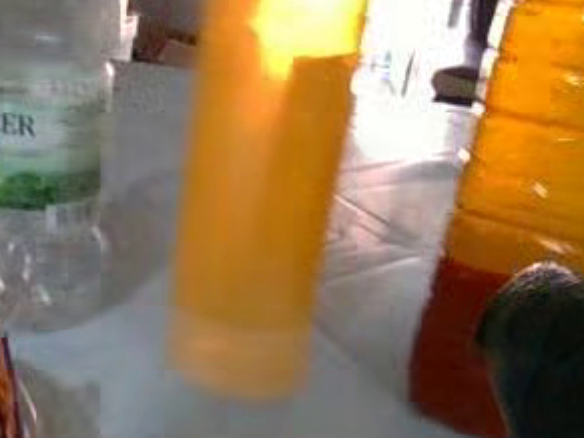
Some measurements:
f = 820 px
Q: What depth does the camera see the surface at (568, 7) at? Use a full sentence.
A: In this image, the depth of the surface at (568, 7) is roughly 25.5 cm.
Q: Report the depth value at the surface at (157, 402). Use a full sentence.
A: The surface at (157, 402) is at a depth of 28.4 cm.
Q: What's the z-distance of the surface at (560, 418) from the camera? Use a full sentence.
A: The camera sees the surface at (560, 418) at a depth of 8.6 cm.
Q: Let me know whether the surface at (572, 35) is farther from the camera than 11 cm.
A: Yep
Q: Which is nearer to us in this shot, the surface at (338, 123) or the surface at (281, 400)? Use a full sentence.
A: Between the surface at (338, 123) and the surface at (281, 400), the one closer to the camera is the surface at (338, 123).
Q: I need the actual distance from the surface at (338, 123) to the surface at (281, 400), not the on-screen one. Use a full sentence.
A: The real-world distance between the surface at (338, 123) and the surface at (281, 400) is approximately 10.6 cm.
